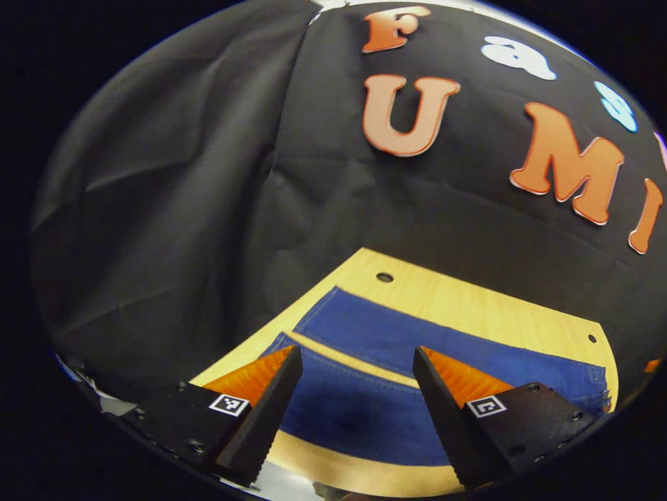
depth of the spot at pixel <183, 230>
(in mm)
545 millimetres
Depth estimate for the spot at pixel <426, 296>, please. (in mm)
582 millimetres
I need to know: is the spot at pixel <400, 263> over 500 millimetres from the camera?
yep
